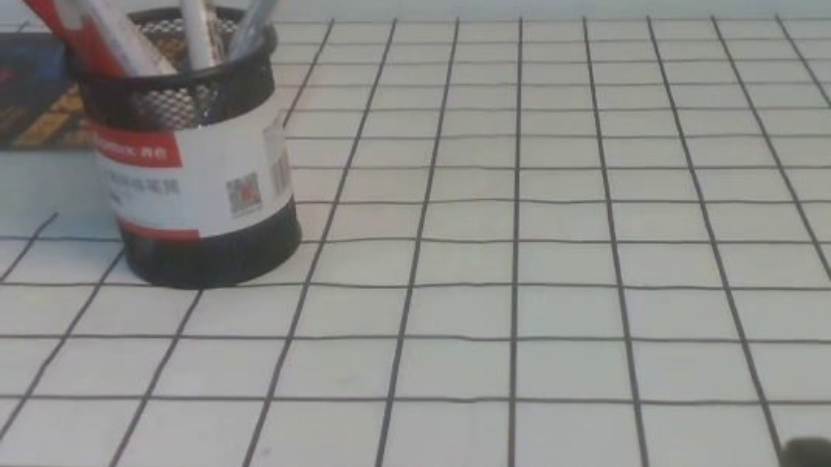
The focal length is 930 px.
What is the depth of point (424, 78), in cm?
63.4
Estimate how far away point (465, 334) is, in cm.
40.0
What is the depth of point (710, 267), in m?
0.44
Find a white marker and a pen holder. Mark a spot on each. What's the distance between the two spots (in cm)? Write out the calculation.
White marker: pixel (205, 45), depth ~ 40.0 cm
Pen holder: pixel (191, 145), depth ~ 39.4 cm
Gap across the image ~ 4.3 cm
Depth gap = 40.0 - 39.4 = 0.6 cm
Distance = sqrt(gap across the image**2 + depth gap**2) = sqrt(4.3**2 + 0.6**2) = 4.3 cm
